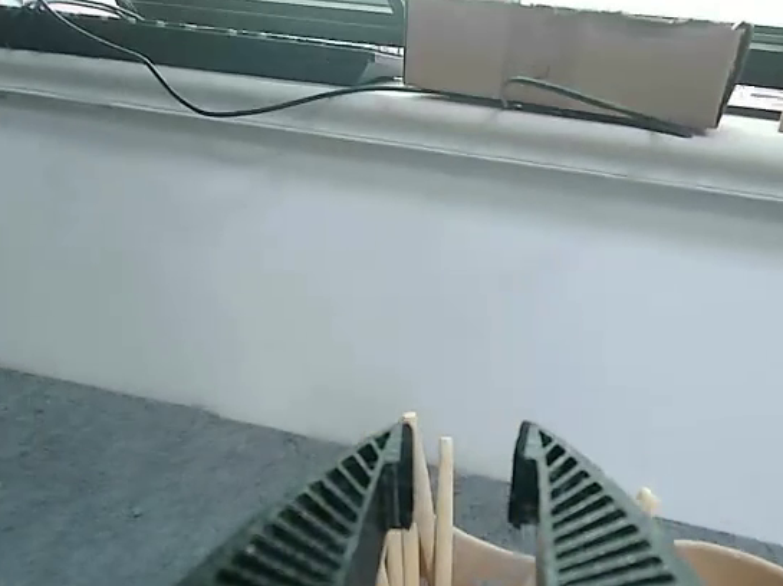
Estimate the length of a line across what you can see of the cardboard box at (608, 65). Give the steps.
True size ≈ 17.6 cm
Opposite edges: (406, 45), (736, 78)
Apparent size = √((736 − 406)² + (78 − 45)²) = 332 px
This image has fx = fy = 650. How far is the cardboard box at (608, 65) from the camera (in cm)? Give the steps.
Depth = focal length × true size ÷ apparent size = 650 × 17.6 ÷ 332 = 34.5 cm
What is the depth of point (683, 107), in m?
0.332
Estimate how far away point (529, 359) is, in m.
0.453
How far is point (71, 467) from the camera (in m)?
0.464
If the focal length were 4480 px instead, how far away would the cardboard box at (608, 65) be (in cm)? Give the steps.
Depth = focal length × true size ÷ apparent size = 4480 × 17.6 ÷ 332 = 237.5 cm
